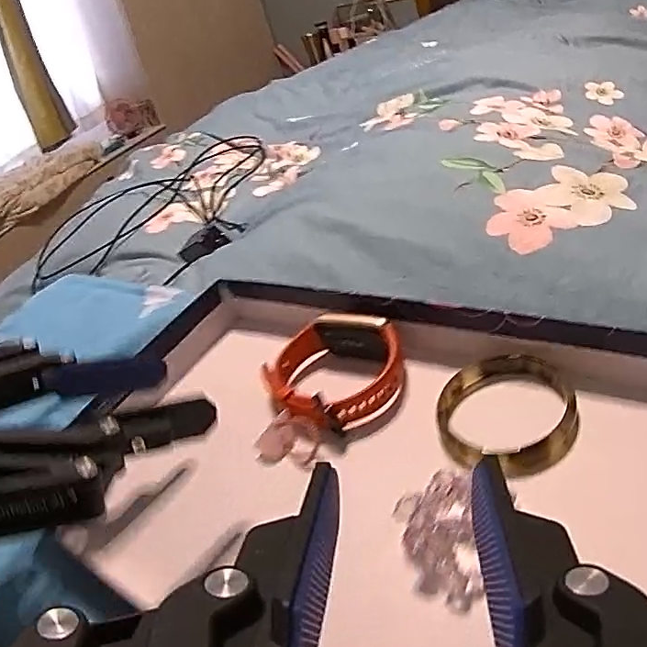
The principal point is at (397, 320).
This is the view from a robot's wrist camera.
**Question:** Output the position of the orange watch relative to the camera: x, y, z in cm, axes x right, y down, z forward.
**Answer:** (-2.9, -0.2, 29.2)

